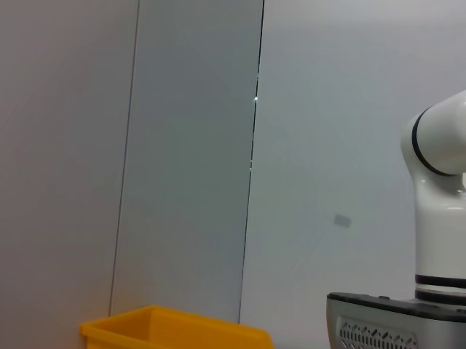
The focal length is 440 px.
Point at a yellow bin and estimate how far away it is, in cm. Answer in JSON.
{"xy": [151, 327], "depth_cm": 62.9}
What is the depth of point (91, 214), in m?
0.537
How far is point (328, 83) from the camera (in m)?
0.892
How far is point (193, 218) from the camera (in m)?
0.750
